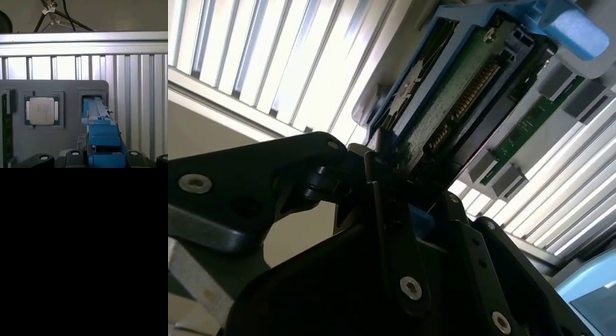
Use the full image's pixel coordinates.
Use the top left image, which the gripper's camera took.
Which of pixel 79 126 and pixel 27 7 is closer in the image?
pixel 79 126

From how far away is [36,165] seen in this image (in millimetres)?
100

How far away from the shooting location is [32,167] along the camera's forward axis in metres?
0.10

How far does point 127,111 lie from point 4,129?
0.19 metres

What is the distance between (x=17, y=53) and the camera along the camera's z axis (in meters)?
0.30

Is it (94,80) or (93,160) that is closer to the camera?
(93,160)

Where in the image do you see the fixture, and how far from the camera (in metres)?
(74, 133), 0.291 metres

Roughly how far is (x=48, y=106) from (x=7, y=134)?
0.242 feet

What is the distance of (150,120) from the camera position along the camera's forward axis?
1.006ft

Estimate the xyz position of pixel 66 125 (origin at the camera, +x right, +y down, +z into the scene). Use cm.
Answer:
(-2.7, 6.4, 29.0)

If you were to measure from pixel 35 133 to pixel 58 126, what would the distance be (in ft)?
0.13

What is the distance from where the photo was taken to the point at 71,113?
0.949 ft

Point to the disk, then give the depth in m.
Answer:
(99, 130), 0.131 m

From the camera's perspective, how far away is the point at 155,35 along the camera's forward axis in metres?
0.30

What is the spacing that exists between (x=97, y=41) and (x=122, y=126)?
143mm

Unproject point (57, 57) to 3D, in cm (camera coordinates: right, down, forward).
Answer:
(-4.3, -4.3, 30.4)

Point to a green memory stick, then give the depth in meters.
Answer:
(6,128), 0.278 meters

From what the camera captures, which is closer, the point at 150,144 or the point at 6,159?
the point at 6,159

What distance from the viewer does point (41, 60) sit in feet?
0.99

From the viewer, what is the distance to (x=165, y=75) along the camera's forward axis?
310 mm
